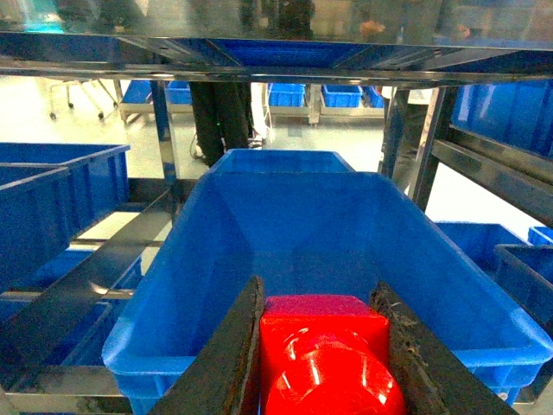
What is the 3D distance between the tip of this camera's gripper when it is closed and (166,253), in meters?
0.293

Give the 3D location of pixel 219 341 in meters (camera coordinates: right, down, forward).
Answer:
(-0.013, 0.027, 0.073)

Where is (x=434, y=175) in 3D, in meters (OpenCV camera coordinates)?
(0.449, -0.118, 1.017)

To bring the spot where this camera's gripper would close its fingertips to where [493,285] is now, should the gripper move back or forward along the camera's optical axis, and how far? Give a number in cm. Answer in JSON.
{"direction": "forward", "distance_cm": 21.8}

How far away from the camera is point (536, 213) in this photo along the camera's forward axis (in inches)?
23.73

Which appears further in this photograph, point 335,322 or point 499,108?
point 499,108

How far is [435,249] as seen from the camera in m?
0.413

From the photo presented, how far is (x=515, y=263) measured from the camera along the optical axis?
768mm

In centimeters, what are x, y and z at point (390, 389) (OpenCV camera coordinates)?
(2.0, 3.2, 6.5)

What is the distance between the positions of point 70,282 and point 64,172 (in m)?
0.274

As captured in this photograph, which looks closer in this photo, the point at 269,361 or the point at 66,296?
the point at 269,361

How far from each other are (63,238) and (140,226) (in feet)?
0.516

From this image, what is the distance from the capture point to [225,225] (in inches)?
25.37

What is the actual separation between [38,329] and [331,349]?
53.6 cm

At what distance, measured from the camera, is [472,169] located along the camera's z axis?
82.4 cm

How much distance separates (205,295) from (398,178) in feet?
2.432

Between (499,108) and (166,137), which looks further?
(166,137)

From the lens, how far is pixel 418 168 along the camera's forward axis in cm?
102.5

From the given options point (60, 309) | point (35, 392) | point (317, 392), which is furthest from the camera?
point (60, 309)

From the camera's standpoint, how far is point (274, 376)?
0.073 metres

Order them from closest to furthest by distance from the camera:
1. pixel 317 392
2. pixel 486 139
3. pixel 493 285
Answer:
pixel 317 392 < pixel 493 285 < pixel 486 139

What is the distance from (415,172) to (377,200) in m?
0.491

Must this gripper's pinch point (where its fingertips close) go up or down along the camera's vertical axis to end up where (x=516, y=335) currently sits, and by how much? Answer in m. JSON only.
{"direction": "down", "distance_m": 0.071}

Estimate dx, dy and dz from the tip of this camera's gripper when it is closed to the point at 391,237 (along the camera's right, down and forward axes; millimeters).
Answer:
(168, 12, 457)

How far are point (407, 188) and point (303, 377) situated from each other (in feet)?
3.539

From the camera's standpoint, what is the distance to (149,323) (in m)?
0.298

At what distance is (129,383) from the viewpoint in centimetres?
23.8
